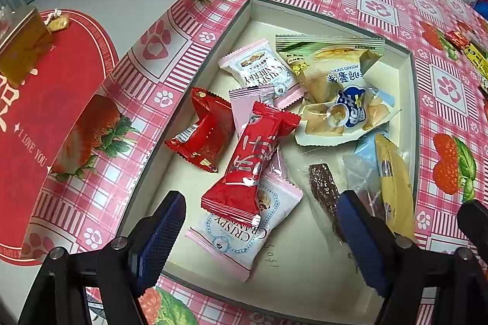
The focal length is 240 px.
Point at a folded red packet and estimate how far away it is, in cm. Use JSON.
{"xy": [204, 135], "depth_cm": 17.4}
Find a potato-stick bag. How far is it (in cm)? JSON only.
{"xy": [344, 96], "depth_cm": 18.1}
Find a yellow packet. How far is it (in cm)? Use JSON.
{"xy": [395, 181], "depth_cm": 15.9}
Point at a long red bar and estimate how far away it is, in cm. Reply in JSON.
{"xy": [251, 166], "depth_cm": 15.1}
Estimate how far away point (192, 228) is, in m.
0.166
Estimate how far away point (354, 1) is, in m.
0.325
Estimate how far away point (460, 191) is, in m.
0.196
